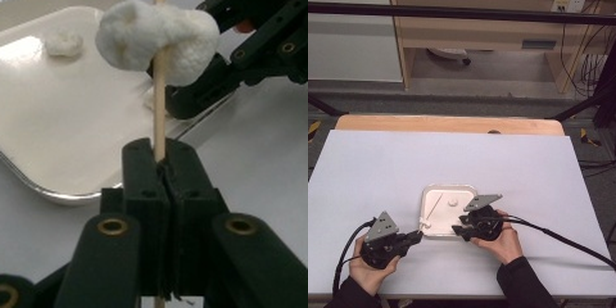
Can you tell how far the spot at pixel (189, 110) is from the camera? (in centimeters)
19.5
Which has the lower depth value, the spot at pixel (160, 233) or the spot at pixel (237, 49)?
spot at pixel (160, 233)
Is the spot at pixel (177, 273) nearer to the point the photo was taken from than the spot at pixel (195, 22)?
Yes
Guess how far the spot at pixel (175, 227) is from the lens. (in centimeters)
7.9
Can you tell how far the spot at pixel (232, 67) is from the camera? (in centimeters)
18.2
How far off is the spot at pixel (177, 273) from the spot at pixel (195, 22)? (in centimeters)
6.9
